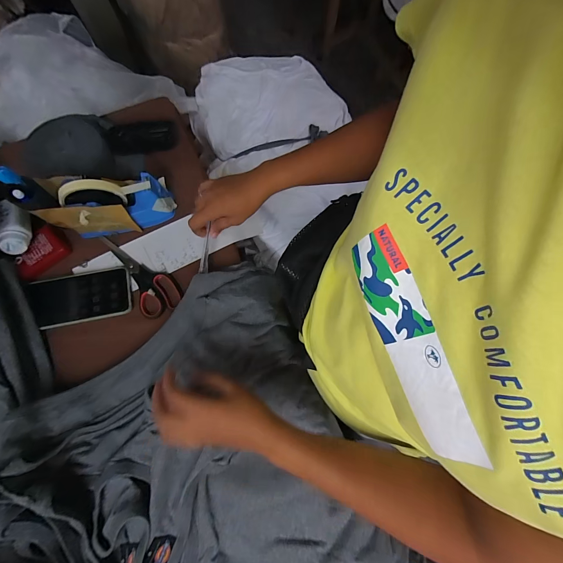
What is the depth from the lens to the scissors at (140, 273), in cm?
47.4
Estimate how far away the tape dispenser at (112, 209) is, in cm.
44.8
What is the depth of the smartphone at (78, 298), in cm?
45.6
